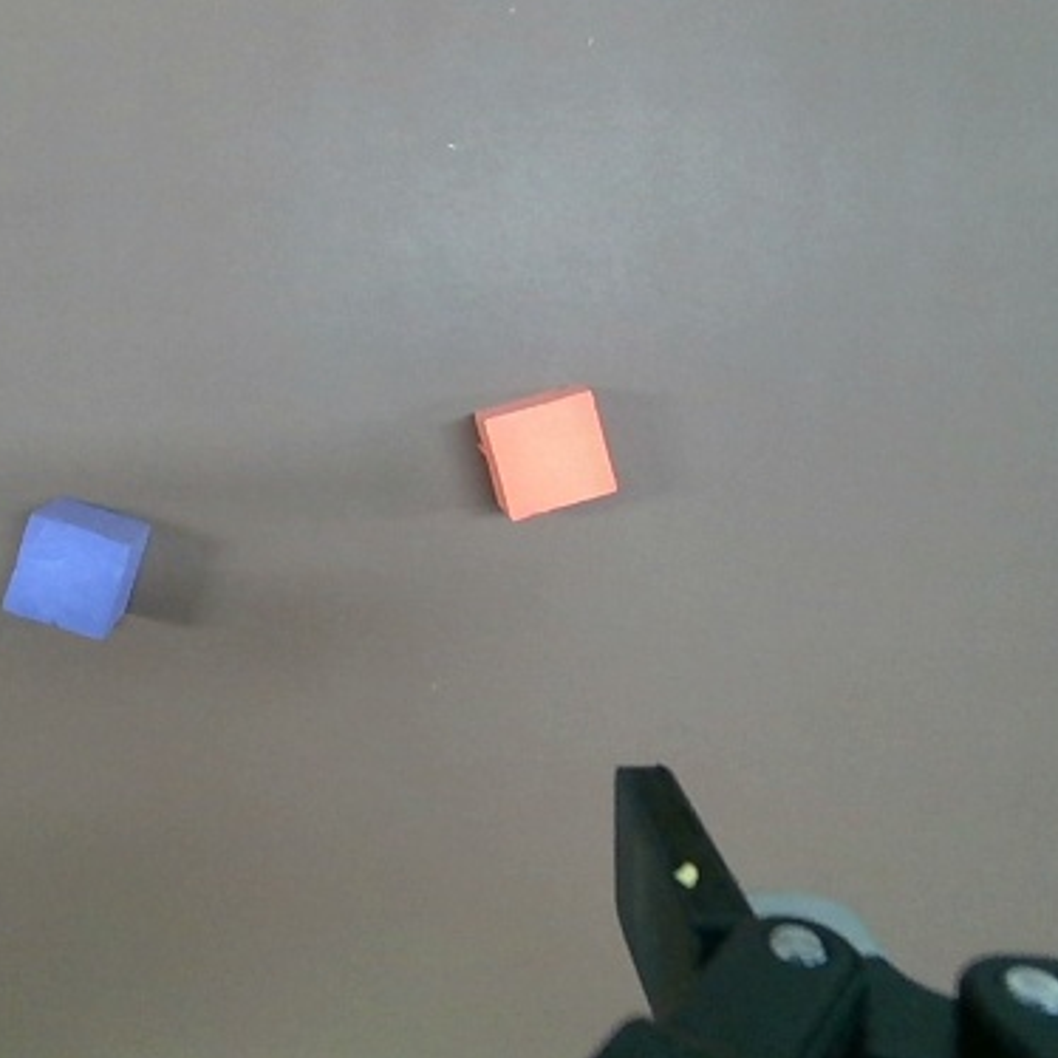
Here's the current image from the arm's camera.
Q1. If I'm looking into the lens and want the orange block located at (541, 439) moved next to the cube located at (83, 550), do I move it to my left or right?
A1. right

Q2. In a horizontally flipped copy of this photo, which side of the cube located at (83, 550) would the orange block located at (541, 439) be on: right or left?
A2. left

